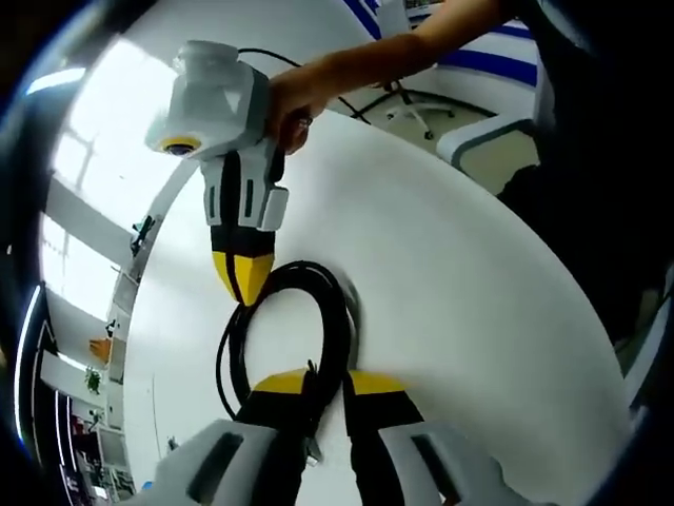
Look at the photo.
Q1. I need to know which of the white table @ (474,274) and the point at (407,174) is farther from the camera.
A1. Between the white table @ (474,274) and the point at (407,174), the greater distance from the camera belongs to the point at (407,174).

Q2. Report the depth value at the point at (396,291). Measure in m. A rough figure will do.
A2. In camera coordinates, the point at (396,291) has a depth of 0.14 meters.

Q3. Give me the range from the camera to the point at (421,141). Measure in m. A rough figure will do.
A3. The point at (421,141) is at a depth of 1.25 meters.

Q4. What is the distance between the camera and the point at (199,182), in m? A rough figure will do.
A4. The z-distance from the camera to the point at (199,182) is 0.85 meters.

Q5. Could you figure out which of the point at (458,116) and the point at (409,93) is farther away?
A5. Of the point at (458,116) and the point at (409,93), the one farther from the camera is the point at (409,93).

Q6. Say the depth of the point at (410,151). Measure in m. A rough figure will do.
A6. The camera is separated from the point at (410,151) by 0.19 meters.

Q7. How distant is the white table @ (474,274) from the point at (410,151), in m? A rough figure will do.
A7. The straight-line distance between the point at (410,151) and the white table @ (474,274) is 0.14 meters.

